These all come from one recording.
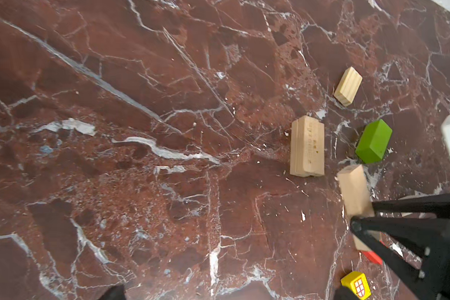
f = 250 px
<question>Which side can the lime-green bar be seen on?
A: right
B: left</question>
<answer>A</answer>
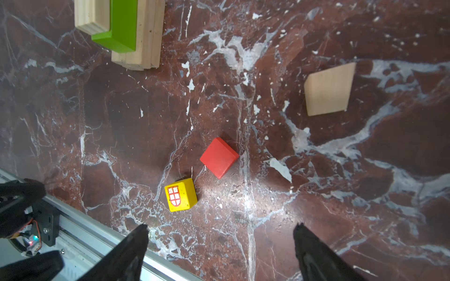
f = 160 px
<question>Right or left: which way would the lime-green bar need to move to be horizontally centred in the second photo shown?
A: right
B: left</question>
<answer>A</answer>
